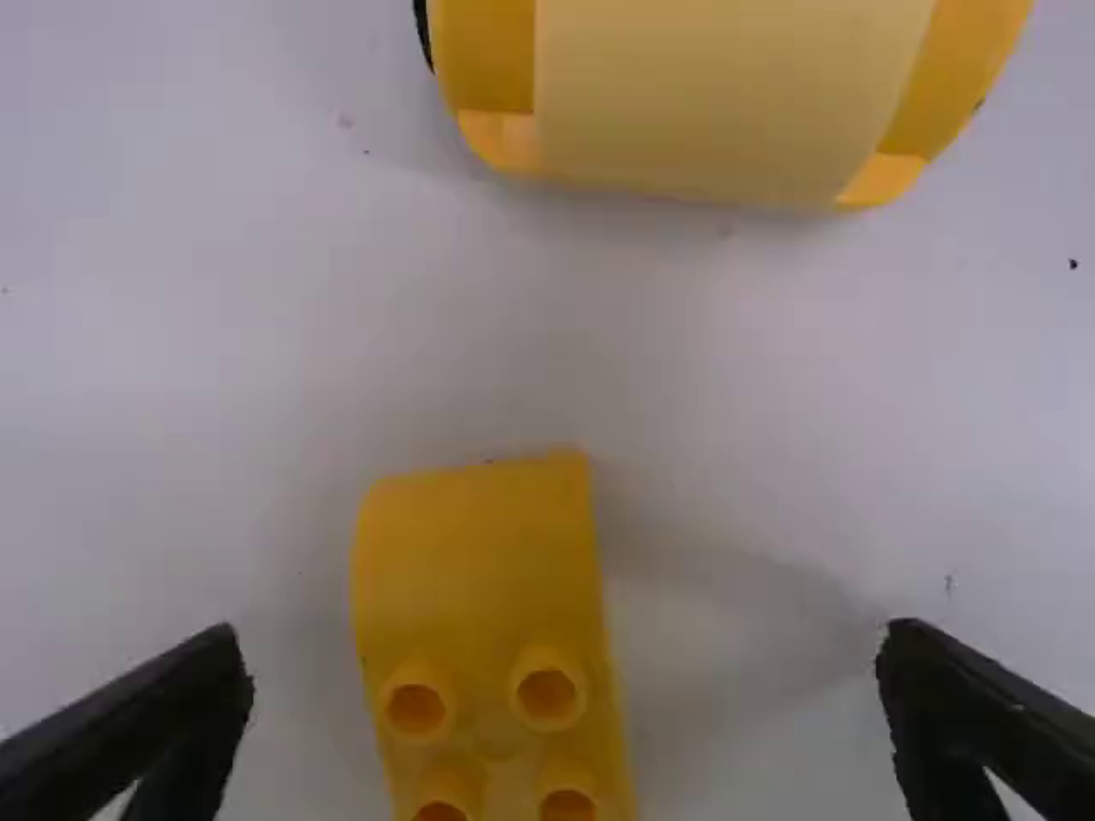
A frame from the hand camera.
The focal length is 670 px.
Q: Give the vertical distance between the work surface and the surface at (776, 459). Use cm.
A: 0.0
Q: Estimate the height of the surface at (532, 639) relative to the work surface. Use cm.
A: 2.3
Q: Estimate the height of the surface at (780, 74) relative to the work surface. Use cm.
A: 3.5
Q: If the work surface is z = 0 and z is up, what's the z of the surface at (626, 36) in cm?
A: 3.6
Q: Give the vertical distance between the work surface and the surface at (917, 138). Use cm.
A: 2.4
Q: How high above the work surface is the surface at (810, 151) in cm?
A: 2.8
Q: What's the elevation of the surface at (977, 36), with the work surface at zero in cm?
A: 3.1
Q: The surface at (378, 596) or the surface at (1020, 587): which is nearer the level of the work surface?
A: surface at (1020, 587)
